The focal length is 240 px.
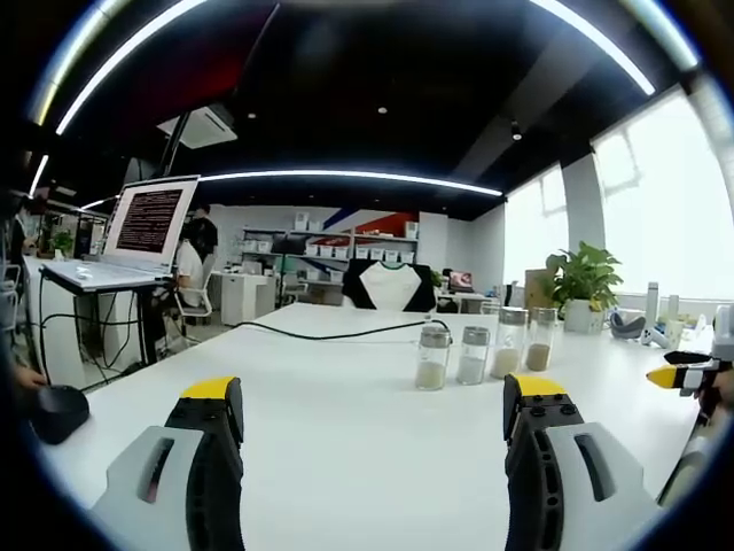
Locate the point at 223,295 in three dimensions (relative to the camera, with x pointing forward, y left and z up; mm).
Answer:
(2844, 2084, -307)

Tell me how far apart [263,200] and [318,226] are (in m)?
1.51

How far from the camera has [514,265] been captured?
348.8 cm

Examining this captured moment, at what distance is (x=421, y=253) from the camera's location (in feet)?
16.85

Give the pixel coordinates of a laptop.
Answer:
(132, 230)

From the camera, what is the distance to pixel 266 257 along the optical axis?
16.406 ft

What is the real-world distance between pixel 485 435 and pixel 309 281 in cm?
481.5

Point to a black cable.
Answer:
(330, 338)

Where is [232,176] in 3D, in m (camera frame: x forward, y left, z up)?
(3.617, 2.612, 1.776)

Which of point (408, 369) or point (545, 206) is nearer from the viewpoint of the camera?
point (408, 369)

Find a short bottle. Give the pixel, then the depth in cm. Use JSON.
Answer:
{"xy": [431, 356], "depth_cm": 31.9}

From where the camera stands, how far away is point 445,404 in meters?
0.28

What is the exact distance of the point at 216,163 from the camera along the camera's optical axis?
3.35 meters

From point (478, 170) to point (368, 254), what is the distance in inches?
109.68

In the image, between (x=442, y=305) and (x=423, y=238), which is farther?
(x=423, y=238)

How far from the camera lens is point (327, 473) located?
14.3 cm

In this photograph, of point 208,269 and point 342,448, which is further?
point 208,269

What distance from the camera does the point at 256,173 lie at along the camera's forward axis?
366.7cm

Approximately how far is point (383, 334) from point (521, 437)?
602 mm

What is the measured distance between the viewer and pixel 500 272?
3.86 meters
